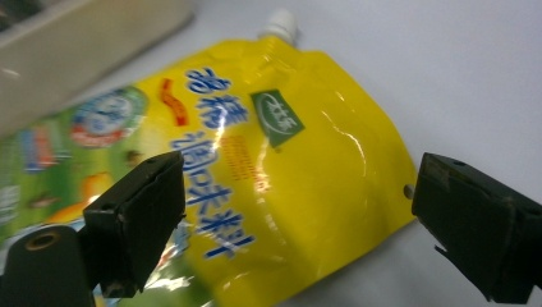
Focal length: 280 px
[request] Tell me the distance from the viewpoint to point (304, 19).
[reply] Roughly 191 mm from the viewpoint.
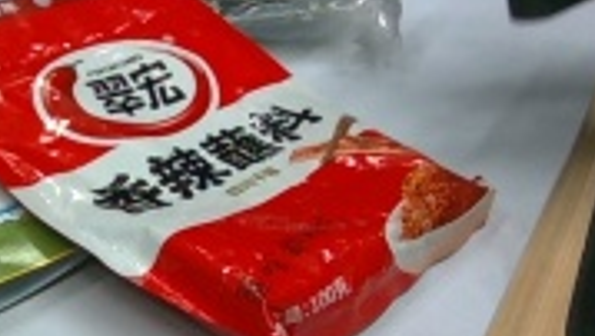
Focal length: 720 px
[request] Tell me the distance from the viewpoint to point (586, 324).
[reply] Roughly 95 mm from the viewpoint.
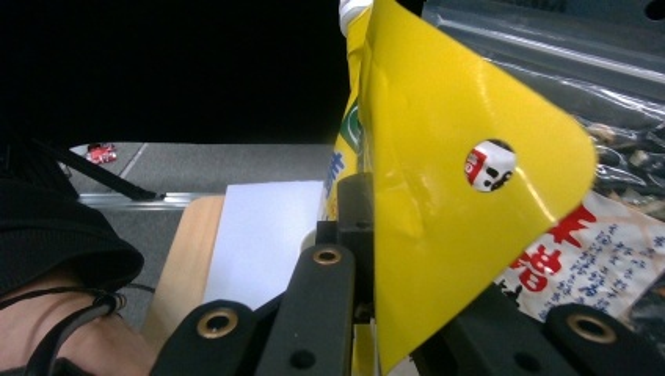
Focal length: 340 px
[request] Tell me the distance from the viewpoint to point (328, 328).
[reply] Roughly 56 mm from the viewpoint.
